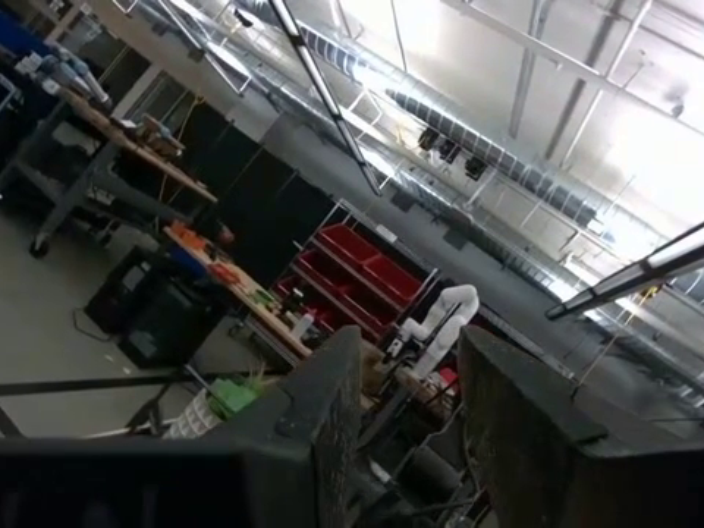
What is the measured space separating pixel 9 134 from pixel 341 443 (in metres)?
4.469

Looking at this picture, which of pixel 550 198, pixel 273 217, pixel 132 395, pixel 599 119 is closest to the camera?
pixel 132 395

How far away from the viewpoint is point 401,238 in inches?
210.64

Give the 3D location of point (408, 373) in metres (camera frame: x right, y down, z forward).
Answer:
(0.343, 0.659, 2.845)

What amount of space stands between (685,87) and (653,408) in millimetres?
3326

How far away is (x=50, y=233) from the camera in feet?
11.393

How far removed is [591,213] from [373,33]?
8.633 ft

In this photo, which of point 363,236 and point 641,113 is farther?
point 363,236

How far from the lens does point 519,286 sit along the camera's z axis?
504.0cm

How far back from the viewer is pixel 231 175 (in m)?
5.350

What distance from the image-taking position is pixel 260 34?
542.3cm

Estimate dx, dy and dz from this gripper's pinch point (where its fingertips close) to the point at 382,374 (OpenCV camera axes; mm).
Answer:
(177, 678, 2871)

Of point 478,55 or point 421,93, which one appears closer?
point 478,55

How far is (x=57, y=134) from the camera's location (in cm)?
370.7

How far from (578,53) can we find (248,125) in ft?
12.707

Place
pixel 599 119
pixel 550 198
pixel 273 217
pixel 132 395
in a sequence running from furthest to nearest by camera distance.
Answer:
pixel 273 217 > pixel 550 198 > pixel 599 119 > pixel 132 395

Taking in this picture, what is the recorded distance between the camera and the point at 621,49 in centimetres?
270.4

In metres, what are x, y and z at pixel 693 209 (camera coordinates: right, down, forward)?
(2.435, -0.392, 3.257)

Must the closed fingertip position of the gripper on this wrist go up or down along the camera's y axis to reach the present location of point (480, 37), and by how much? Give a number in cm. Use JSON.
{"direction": "up", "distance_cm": 171.9}

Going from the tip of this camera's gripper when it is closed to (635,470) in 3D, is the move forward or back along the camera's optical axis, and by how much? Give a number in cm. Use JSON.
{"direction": "back", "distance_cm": 6.2}

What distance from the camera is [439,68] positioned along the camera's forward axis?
4279 millimetres

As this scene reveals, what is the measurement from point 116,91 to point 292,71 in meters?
1.861

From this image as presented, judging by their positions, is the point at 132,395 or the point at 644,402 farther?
the point at 644,402

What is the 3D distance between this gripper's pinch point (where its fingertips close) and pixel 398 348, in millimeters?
2890

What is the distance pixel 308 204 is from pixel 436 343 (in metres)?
2.919

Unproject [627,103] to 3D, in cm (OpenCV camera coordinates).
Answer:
(175.5, -102.4, 293.9)

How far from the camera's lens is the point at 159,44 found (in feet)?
17.378
